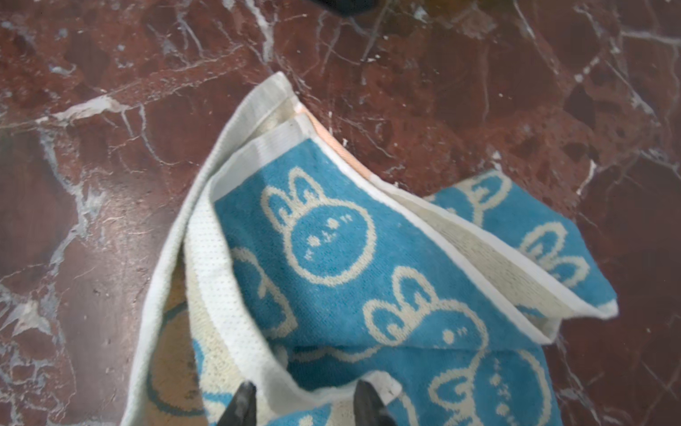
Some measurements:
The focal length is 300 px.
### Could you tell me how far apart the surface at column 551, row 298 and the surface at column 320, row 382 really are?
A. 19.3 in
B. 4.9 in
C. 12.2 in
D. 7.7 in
B

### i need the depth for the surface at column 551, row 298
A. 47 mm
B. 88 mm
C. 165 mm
C

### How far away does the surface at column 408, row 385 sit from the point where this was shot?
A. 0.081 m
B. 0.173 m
B

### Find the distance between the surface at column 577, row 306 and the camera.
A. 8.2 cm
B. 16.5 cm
B

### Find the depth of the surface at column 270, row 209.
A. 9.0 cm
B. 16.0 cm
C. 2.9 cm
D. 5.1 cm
B

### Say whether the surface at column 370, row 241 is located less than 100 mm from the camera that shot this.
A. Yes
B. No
B

